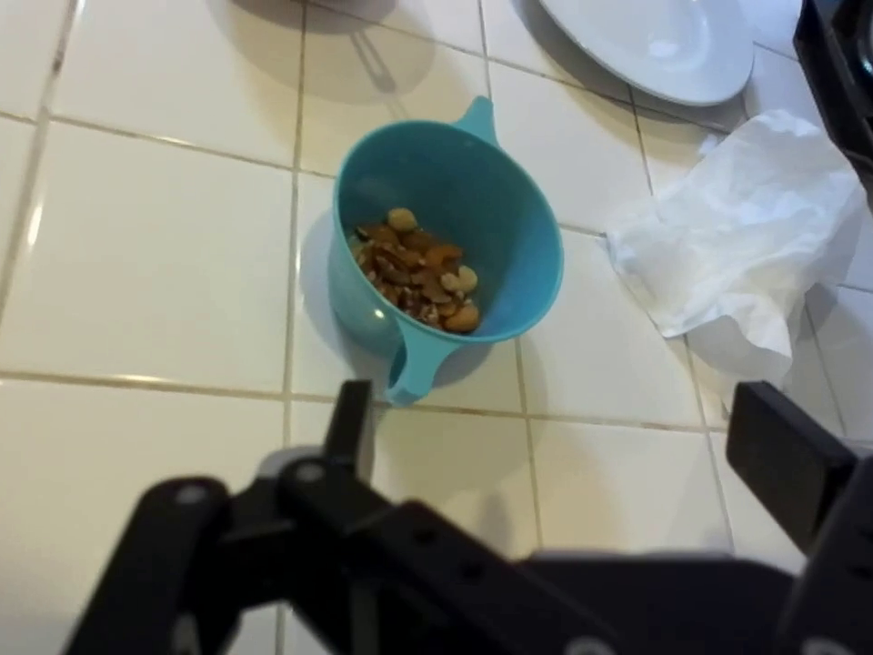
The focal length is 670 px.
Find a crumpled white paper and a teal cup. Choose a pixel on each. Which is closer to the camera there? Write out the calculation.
Crumpled white paper: pixel (737, 237), depth ≈ 38.0 cm
Teal cup: pixel (506, 228), depth ≈ 29.4 cm
Compare the depths: 29.4 < 38.0
Closer: teal cup
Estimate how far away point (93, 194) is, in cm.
26.6
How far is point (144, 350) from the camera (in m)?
0.250
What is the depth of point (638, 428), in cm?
33.2
